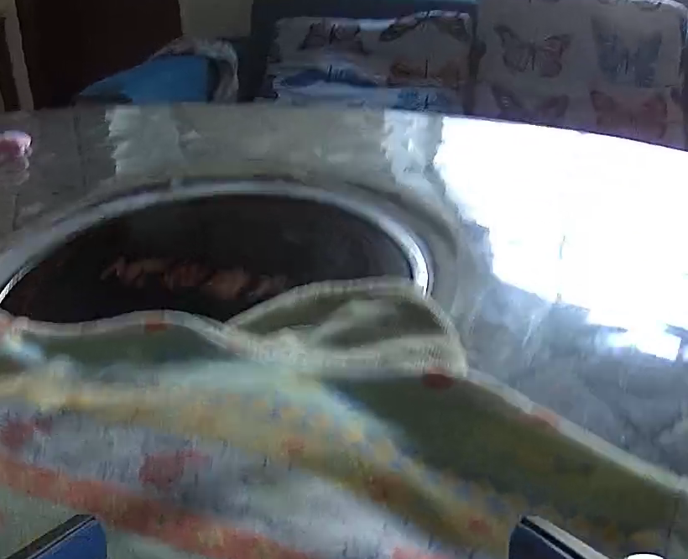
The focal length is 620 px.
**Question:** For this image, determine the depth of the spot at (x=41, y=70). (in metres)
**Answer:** About 2.510 metres from the camera.

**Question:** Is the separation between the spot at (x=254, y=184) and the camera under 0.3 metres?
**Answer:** No.

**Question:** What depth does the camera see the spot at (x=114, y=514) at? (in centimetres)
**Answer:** Around 15.3 centimetres.

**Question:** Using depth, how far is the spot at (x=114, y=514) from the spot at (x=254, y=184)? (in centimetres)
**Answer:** Somewhere around 30.8 centimetres.

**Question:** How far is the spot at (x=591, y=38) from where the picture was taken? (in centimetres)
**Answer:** Looks like 152.3 centimetres.

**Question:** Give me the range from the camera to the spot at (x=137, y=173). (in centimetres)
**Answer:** About 46.8 centimetres.

